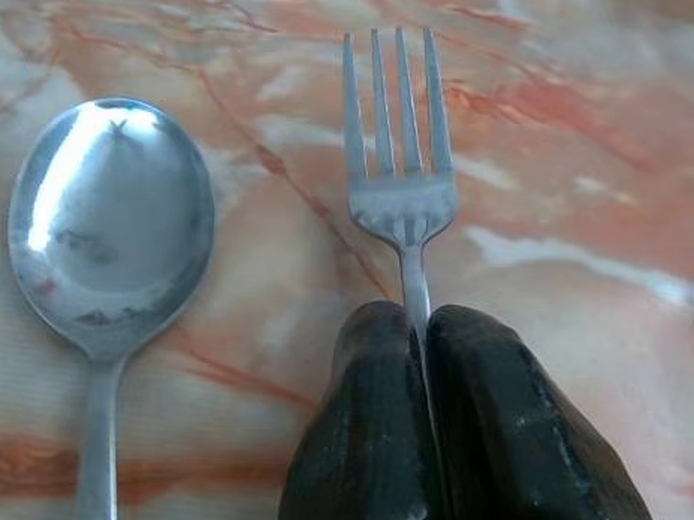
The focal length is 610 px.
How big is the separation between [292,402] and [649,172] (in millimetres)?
129

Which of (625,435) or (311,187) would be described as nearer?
(625,435)

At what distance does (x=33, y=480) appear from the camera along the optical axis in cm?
10.4

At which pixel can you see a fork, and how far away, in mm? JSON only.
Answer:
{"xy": [398, 180], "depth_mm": 145}

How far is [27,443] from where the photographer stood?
0.109m

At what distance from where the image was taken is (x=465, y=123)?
0.185 metres

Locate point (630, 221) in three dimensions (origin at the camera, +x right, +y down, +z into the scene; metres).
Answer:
(0.077, -0.010, 0.164)

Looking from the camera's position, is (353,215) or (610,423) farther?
(353,215)

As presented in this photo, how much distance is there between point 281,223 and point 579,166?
3.56 inches

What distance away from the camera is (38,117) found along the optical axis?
6.57 inches

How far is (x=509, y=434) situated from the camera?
0.063 m

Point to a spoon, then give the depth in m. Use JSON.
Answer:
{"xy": [111, 224], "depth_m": 0.126}

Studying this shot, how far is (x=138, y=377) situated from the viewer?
11.8 cm

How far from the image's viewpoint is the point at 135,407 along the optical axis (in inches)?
4.50

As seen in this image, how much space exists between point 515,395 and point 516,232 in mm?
94

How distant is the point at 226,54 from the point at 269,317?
10.3 centimetres

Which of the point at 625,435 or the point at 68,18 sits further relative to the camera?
the point at 68,18

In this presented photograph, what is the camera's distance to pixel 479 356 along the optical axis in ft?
0.243

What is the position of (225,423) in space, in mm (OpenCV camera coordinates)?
(-23, 31, 114)
